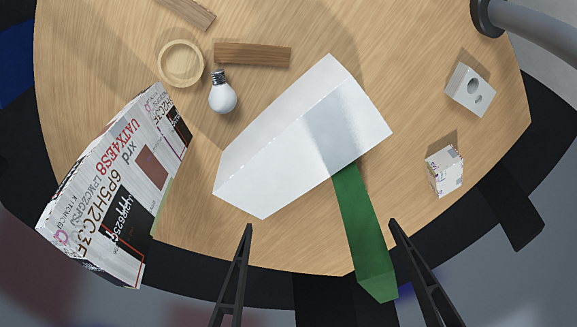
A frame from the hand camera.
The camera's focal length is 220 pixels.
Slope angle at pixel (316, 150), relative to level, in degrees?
0 degrees
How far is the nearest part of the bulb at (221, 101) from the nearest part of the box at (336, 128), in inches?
1.4 inches
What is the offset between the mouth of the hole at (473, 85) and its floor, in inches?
0.8 inches
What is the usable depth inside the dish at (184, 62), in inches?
0.5 inches
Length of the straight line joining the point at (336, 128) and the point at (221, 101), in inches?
5.3 inches
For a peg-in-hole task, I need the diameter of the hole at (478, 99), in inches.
0.8 inches
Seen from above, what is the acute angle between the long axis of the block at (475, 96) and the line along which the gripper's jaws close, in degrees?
15 degrees
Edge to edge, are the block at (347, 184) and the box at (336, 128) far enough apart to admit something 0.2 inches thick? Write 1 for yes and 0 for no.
1
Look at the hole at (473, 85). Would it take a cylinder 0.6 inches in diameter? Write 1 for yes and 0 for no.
1
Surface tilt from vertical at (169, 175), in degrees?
0 degrees
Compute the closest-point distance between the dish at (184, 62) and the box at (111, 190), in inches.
0.6 inches
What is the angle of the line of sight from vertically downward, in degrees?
42 degrees
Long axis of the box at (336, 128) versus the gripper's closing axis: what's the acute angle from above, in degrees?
44 degrees
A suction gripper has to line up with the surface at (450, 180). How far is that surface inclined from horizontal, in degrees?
0 degrees
